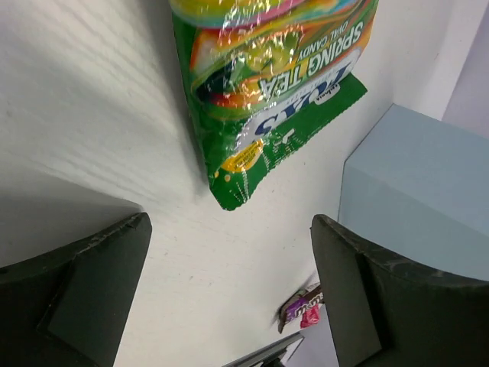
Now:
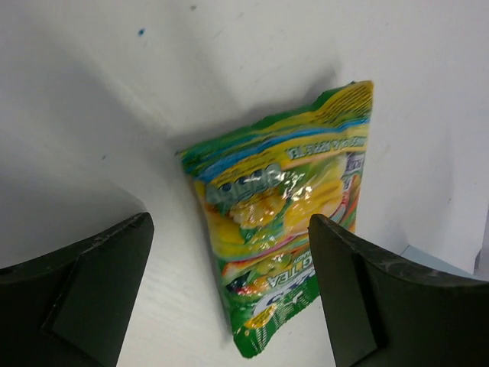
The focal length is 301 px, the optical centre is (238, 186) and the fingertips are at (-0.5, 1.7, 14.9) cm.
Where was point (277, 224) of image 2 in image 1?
out of view
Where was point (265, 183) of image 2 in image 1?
out of view
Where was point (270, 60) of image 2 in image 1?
out of view
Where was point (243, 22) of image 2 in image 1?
out of view
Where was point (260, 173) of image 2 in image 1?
out of view
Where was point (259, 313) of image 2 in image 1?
[244, 148]
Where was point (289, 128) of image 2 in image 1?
out of view
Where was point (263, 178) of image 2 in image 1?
out of view
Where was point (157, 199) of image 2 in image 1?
out of view
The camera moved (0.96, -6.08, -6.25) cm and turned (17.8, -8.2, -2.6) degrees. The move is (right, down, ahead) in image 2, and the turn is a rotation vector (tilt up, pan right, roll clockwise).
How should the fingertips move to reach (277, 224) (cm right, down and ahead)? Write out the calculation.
In image 1: out of view, so can't triangulate
Estimated depth ~ 16.4 cm
Right of the camera = (x - centre x) * depth / focal length = (277 - 238) * 16.4 / 301 = 2.1 cm
Down from the camera = (y - centre y) * depth / focal length = (224 - 186) * 16.4 / 301 = 2.1 cm
From the fingertips = (right, down, depth) - fingertips = (2.1, 2.1, 16.4) - (-0.5, 1.7, 14.9) = (2.6, 0.4, 1.5) cm
Is that point where the fingertips would close? maybe
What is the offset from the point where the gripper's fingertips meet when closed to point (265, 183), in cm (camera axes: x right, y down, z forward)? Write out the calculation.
In image 1: out of view, so can't triangulate
Estimated depth ~ 15.0 cm
Right of the camera = (x - centre x) * depth / focal length = (265 - 238) * 15.0 / 301 = 1.3 cm
Down from the camera = (y - centre y) * depth / focal length = (183 - 186) * 15.0 / 301 = -0.1 cm
From the fingertips = (right, down, depth) - fingertips = (1.3, -0.1, 15.0) - (-0.5, 1.7, 14.9) = (1.8, -1.8, 0.1) cm
Is that point where the fingertips would close? maybe
